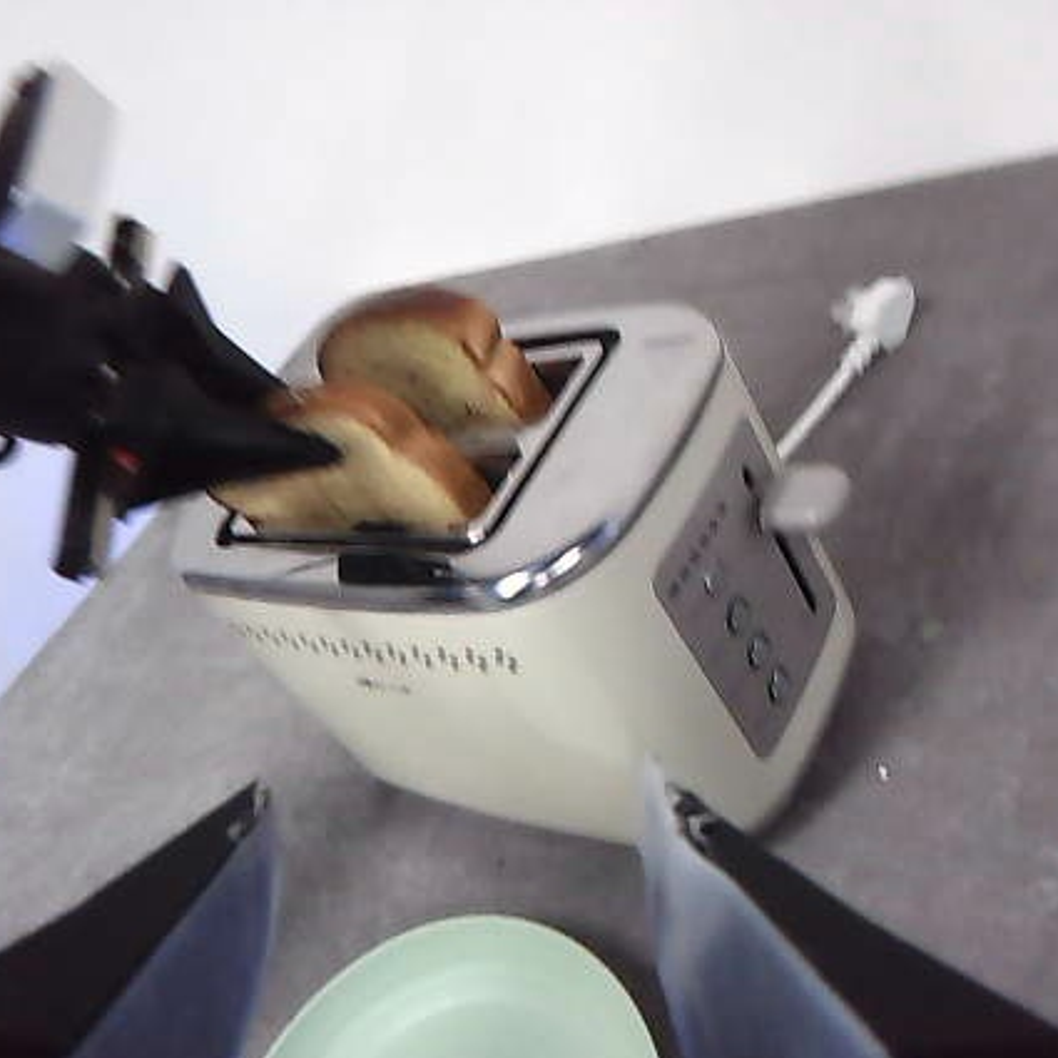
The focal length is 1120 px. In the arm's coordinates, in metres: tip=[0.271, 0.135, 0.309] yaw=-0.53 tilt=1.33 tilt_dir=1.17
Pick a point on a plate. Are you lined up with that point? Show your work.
Plate: at (374, 1049)
Where the gripper would land, going straight down: below the image
Error right in the image ≈ -0.194 m
Error up in the image ≈ 0.183 m
Image right, in the arm's axes = (cos(yaw), sin(yaw)) = (cos(-0.53), sin(-0.53)) = (0.863, -0.506)
Image up, in the arm's axes = (-sin(yaw), cos(yaw)) = (0.506, 0.863)
Move = error right × image right + error up × image up = -0.194 × (0.863, -0.506) + 0.183 × (0.506, 0.863) = (-0.075, 0.256) m
Target = tip + move = (0.271, 0.135) + (-0.075, 0.256) = (0.196, 0.391) m
Length of the move = √((-0.075)² + 0.256²) = 0.267 m
Lined up (within 0.02 m)? 0.267 ≥ 0.02, so no
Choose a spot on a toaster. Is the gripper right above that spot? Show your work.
Toaster: at (521, 673)
Where the gripper would land, going straight down: below the image
Error right in the image ≈ -0.052 m
Error up in the image ≈ 0.203 m
Image right, in the arm's axes = (cos(yaw), sin(yaw)) = (cos(-0.53), sin(-0.53)) = (0.863, -0.506)
Image up, in the arm's axes = (-sin(yaw), cos(yaw)) = (0.506, 0.863)
Move = error right × image right + error up × image up = -0.052 × (0.863, -0.506) + 0.203 × (0.506, 0.863) = (0.058, 0.202) m
Target = tip + move = (0.271, 0.135) + (0.058, 0.202) = (0.329, 0.337) m
Length of the move = √(0.058² + 0.202²) = 0.210 m
Lined up (within 0.02 m)? 0.210 ≥ 0.02, so no
